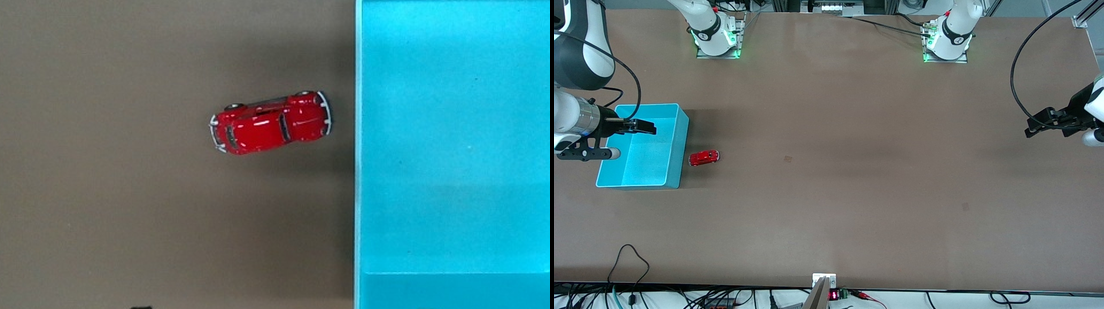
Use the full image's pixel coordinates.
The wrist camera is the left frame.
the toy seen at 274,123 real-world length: 11.6 centimeters
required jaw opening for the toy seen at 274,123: 4.5 centimeters
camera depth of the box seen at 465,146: 44.4 centimeters
